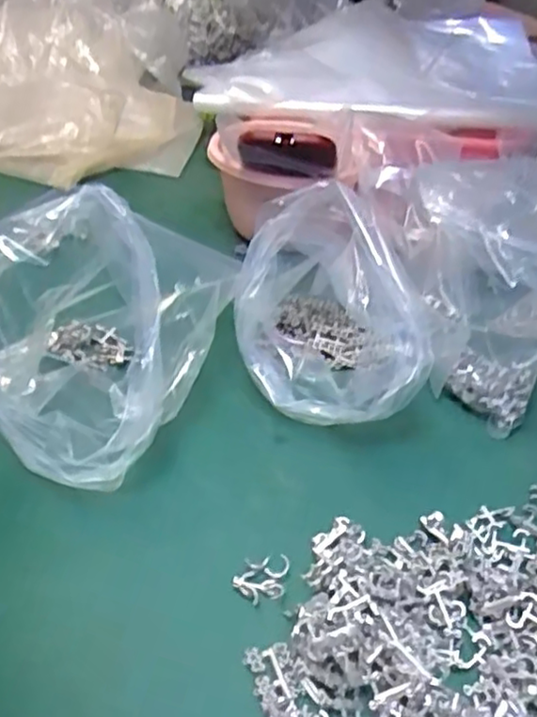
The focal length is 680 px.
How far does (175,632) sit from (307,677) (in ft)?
0.24

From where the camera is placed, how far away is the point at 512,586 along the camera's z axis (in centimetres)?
35.6

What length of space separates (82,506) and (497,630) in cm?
24.5

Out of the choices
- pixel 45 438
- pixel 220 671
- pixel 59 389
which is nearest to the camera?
pixel 220 671

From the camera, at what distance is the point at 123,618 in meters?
0.35

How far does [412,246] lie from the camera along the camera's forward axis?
0.66 meters

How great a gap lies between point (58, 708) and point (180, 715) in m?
0.06

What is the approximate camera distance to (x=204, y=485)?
16.50 inches

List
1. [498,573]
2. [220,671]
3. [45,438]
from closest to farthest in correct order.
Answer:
[220,671]
[498,573]
[45,438]

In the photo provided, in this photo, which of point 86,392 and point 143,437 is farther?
point 86,392

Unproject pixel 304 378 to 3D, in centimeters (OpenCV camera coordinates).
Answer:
(2.6, 1.5, 49.5)

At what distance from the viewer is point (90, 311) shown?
53.5 cm

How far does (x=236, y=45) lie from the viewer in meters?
1.05

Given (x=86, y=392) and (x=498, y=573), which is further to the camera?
(x=86, y=392)

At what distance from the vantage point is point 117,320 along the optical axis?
0.53m

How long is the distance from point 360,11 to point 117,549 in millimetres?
788

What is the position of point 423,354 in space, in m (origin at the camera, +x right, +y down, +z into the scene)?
(0.100, -0.003, 0.433)

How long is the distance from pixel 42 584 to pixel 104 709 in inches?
3.14

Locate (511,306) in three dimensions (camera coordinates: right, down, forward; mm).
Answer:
(213, -45, 585)

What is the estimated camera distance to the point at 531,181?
0.54 metres

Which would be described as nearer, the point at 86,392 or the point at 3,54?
the point at 86,392

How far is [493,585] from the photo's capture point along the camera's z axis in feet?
1.17

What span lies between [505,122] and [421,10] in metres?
0.38
